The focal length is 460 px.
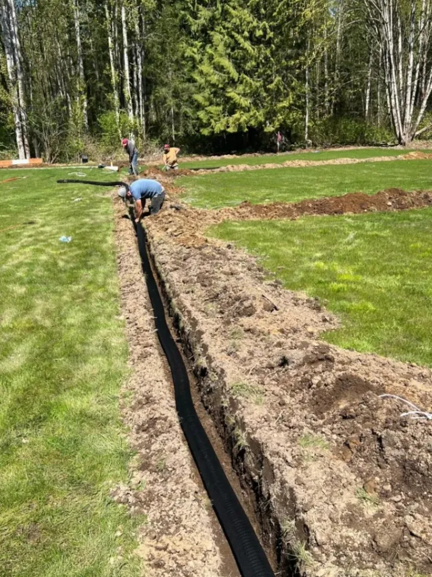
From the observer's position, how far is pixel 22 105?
1045 inches

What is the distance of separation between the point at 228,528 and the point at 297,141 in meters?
34.4

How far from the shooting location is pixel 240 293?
5.68 meters

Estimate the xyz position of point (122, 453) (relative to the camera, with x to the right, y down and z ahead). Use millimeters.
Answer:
(-711, 1255, 3395)

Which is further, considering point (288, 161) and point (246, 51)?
point (246, 51)

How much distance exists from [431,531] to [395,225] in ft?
23.7

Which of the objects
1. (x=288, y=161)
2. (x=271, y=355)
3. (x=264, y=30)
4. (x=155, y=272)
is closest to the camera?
(x=271, y=355)

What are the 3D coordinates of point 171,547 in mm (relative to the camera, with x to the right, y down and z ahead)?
(-269, 1550, 2659)

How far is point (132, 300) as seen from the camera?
20.8 feet

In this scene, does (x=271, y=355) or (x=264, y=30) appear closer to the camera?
(x=271, y=355)

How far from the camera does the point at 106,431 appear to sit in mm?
3611

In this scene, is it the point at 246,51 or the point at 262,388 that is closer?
the point at 262,388

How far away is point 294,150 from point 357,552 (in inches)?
1285

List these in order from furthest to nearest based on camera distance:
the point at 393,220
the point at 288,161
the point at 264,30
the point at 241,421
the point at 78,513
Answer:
the point at 264,30 > the point at 288,161 > the point at 393,220 > the point at 241,421 > the point at 78,513

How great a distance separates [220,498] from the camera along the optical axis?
3.11 m

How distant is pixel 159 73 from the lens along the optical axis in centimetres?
3440

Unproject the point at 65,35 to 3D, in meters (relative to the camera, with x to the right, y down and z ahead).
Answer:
(-10.70, -17.89, 33.05)

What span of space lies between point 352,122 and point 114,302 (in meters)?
32.4

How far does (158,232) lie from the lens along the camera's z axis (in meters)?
9.50

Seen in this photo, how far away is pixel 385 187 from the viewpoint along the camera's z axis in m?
13.2

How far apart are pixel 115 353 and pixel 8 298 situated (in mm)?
2242

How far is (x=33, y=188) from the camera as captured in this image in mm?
15968

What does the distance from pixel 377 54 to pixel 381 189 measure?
27906 millimetres
